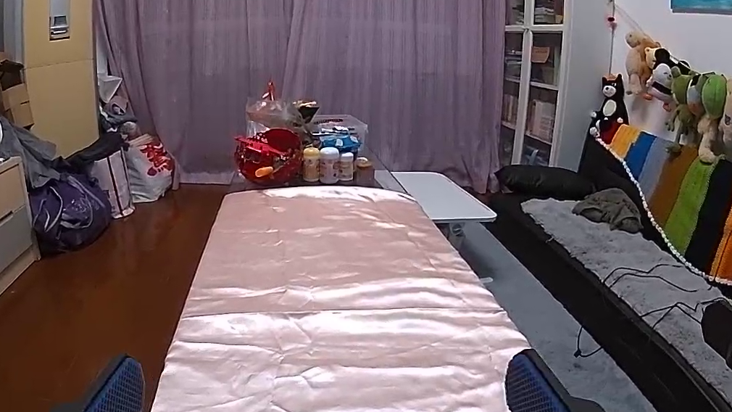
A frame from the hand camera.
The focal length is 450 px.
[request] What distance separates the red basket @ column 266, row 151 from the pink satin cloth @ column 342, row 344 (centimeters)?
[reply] 83 cm
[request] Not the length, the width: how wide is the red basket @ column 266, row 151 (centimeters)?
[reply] 21 cm
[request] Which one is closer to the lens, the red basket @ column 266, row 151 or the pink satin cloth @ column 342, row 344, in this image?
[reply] the pink satin cloth
